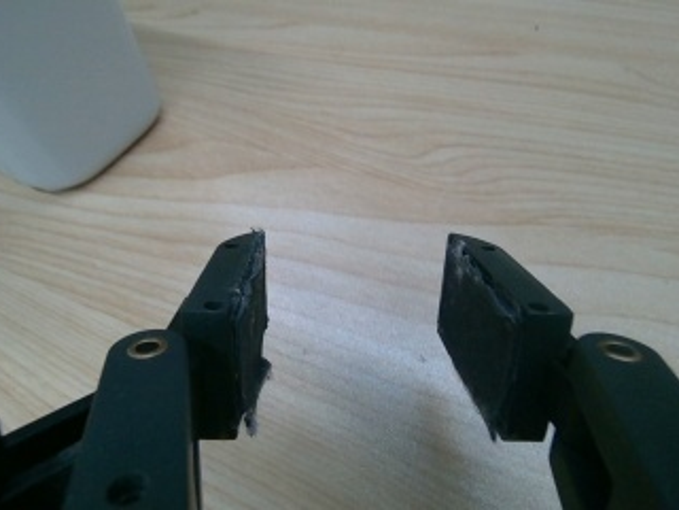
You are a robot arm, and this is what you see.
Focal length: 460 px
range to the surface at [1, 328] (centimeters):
15
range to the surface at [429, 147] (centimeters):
18
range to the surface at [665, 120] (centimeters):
18
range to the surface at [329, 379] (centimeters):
13
